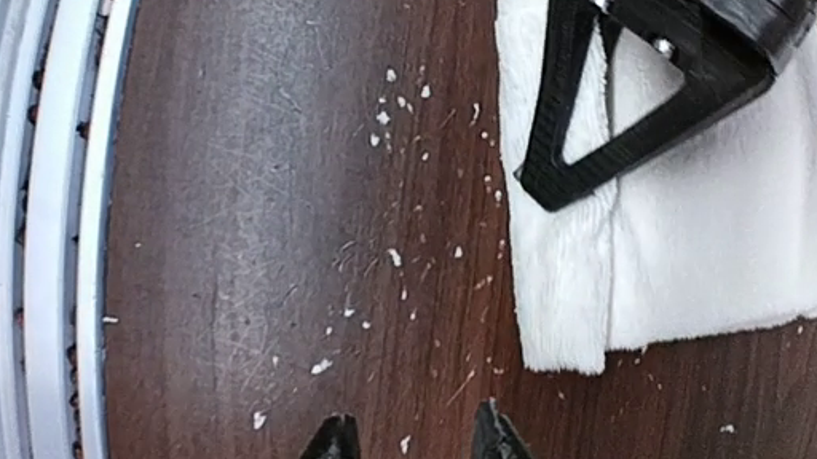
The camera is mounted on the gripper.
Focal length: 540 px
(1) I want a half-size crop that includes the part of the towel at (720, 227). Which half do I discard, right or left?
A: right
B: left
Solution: B
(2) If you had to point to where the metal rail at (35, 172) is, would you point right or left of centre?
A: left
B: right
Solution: A
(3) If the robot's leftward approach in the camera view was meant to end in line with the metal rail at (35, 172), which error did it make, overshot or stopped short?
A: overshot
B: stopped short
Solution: B
